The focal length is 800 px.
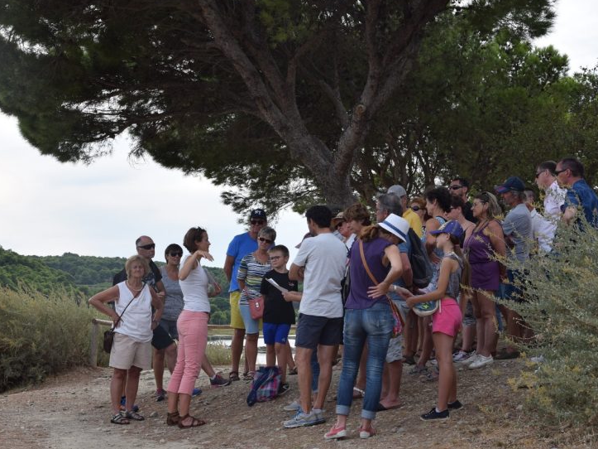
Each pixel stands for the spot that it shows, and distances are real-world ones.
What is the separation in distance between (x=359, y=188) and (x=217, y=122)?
4319 mm

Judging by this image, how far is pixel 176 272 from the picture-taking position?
9.29 metres

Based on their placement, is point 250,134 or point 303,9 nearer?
point 303,9

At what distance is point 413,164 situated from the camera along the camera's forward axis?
780 inches

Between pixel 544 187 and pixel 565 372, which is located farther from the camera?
pixel 544 187

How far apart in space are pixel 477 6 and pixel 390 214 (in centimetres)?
935

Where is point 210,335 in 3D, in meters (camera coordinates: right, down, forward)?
(-1.75, 2.19, 15.75)

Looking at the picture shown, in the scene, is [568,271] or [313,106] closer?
[568,271]

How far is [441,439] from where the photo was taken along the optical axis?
5.96m

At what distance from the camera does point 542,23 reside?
1482 centimetres

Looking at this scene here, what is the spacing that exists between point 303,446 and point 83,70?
10231 millimetres

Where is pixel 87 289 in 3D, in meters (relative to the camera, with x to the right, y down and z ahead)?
(-5.76, 1.77, 21.75)

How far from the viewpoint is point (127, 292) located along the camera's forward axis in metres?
8.08

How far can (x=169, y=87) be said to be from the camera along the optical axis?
51.0ft

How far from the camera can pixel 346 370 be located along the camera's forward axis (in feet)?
20.7

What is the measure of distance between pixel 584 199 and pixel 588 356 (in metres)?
2.03

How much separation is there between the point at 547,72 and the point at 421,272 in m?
18.1

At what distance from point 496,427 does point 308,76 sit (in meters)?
10.7

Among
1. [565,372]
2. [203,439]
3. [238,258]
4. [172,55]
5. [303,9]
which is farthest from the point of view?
[172,55]

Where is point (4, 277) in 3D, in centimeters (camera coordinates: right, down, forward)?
(-1043, 186, 2834)

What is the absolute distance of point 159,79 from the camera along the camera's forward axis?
50.6 feet

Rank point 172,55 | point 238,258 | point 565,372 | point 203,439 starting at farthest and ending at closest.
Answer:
point 172,55
point 238,258
point 203,439
point 565,372

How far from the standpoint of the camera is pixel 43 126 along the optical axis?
49.7 feet
